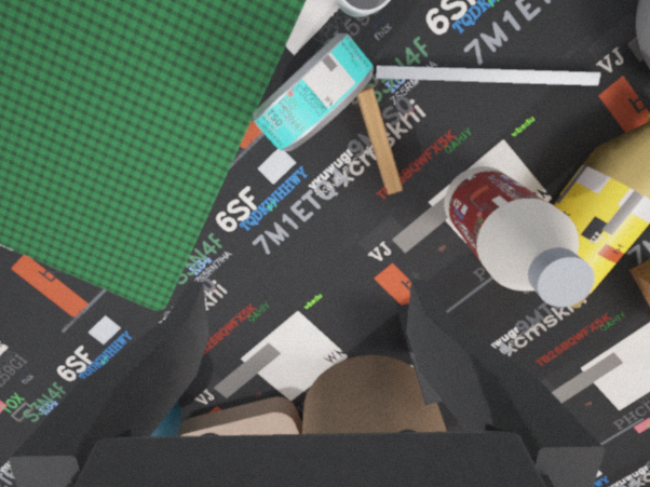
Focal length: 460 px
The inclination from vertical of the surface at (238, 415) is 1°.
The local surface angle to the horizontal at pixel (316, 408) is 89°.
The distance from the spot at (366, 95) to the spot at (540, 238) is 15.0 cm.
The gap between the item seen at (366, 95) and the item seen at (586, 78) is 0.7 cm.
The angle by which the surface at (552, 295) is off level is 0°.
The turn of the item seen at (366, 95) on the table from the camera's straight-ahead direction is 17°.
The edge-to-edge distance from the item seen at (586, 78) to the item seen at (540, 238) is 6.7 cm.
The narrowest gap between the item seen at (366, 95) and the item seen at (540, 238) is 4.2 cm.
